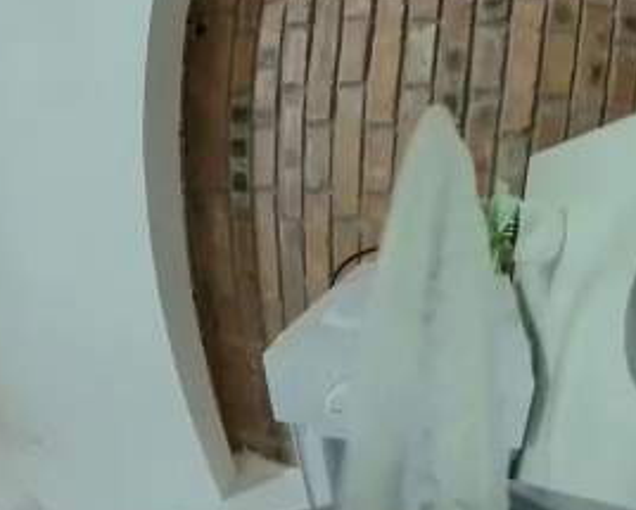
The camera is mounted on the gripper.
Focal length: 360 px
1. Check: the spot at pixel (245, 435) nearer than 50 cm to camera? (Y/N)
N
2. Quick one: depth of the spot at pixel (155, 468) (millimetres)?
About 958 mm
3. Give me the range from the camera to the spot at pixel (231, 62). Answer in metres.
About 0.755 m
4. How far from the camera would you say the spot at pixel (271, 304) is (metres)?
About 0.850 m
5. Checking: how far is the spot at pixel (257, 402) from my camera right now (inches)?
About 37.6 in
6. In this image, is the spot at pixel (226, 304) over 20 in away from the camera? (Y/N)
Y
